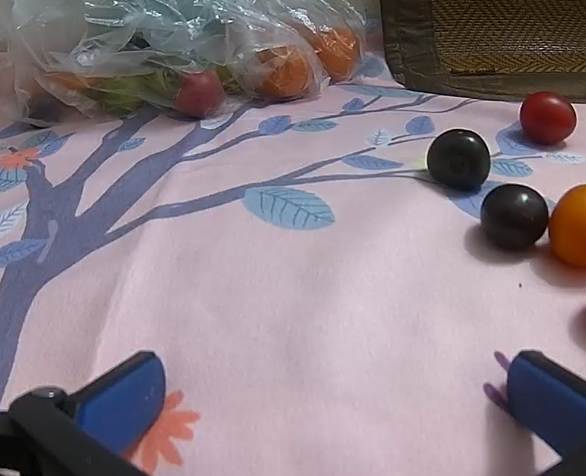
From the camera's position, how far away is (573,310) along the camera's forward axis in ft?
0.542

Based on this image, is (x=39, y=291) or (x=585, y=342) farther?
(x=39, y=291)

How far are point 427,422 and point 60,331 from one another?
4.77 inches

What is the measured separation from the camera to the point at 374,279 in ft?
0.607

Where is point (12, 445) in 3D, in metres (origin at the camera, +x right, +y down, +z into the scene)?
(-0.051, 0.037, 0.085)

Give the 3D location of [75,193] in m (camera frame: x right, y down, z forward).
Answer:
(-0.103, -0.021, 0.244)

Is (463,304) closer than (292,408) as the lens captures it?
No

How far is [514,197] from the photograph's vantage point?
0.188 metres

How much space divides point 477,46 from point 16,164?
0.316 metres

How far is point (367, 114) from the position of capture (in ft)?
1.005

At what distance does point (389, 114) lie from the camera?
304 millimetres

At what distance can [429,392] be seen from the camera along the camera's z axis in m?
0.146

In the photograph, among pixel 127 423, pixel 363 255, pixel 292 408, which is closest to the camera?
pixel 127 423

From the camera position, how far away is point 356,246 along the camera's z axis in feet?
0.655

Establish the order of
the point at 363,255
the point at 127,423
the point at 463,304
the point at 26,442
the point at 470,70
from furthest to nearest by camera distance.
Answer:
1. the point at 470,70
2. the point at 363,255
3. the point at 463,304
4. the point at 127,423
5. the point at 26,442

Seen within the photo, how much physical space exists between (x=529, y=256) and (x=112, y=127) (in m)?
0.235

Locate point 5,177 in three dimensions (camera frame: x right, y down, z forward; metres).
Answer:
(-0.154, -0.032, 0.262)

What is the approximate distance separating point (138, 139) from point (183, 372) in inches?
6.62

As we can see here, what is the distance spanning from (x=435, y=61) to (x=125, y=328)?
0.952 ft

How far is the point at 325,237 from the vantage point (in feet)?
0.674

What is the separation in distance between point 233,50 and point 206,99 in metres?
0.034

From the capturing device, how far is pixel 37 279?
7.60 inches

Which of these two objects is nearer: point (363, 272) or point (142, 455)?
point (142, 455)
